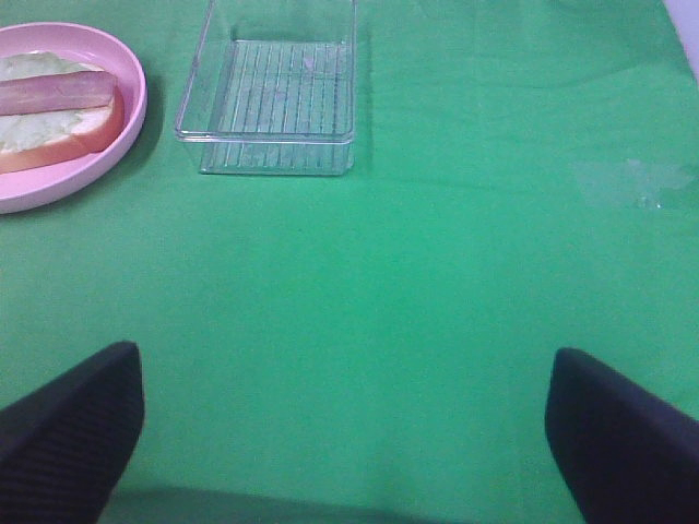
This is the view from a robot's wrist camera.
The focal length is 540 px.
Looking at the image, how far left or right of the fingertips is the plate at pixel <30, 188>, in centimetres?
23.4 centimetres to the left
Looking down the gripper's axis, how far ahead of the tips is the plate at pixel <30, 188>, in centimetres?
~30.6 centimetres
